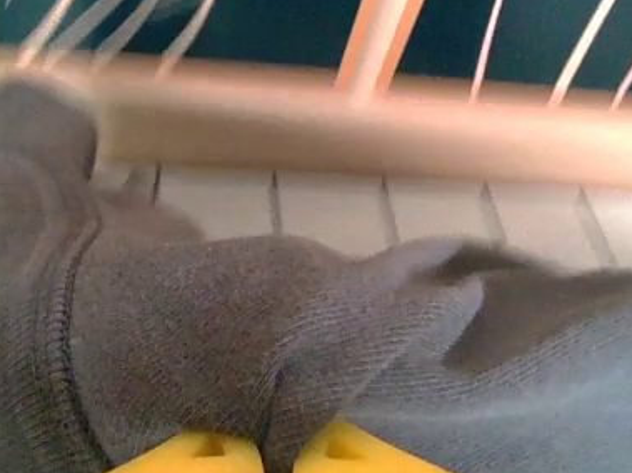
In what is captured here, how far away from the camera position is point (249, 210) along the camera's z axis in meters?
0.545

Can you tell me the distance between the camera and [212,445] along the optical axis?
0.083 m

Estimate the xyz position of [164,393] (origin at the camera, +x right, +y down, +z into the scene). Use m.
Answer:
(-0.021, 0.022, 0.091)

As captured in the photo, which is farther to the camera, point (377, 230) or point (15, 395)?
point (377, 230)

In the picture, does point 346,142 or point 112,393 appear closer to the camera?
point 112,393

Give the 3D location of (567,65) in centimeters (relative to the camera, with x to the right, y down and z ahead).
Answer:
(19.4, -13.3, 52.4)

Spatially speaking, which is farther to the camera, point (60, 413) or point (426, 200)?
point (426, 200)

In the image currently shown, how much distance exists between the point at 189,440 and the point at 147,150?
475mm

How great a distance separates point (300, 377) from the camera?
86 mm

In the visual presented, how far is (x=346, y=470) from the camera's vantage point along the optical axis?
0.251 ft

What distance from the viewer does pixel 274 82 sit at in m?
0.494

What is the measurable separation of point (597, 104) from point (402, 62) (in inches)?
7.20

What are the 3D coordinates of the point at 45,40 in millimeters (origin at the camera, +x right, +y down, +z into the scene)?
(-185, -134, 433)

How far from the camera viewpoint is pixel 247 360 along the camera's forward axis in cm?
8.6

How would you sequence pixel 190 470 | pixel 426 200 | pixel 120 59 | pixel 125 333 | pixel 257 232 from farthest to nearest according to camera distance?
pixel 426 200
pixel 257 232
pixel 120 59
pixel 125 333
pixel 190 470

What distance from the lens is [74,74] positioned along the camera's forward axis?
18.05 inches

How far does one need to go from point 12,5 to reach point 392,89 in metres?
0.281

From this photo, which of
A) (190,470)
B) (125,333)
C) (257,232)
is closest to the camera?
(190,470)

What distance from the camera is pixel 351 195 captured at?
581mm

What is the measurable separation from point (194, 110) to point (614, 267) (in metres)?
0.383

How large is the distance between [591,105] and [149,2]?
370 mm

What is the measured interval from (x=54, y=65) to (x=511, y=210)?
409mm

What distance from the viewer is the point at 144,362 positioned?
93mm
